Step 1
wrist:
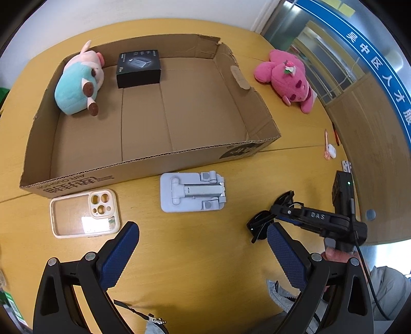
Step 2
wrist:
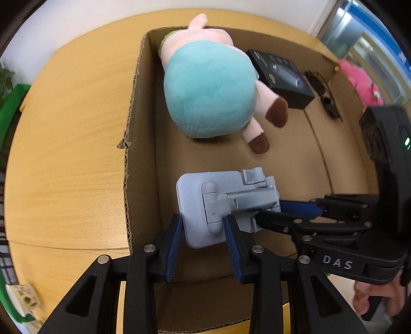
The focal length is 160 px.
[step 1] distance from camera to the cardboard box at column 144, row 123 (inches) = 10
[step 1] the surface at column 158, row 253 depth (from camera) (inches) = 9
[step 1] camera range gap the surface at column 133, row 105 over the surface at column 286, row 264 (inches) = 8
